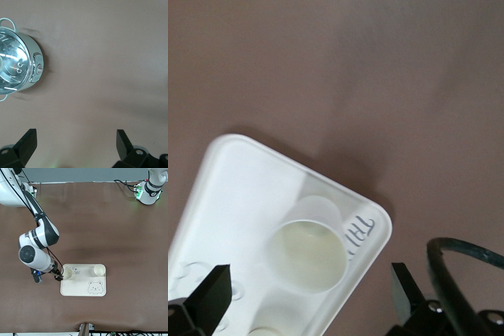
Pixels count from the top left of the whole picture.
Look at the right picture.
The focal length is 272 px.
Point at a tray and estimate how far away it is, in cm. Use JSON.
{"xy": [229, 189], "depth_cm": 31.2}
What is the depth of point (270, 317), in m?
0.366
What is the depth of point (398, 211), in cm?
30.9
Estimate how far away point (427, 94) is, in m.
0.271
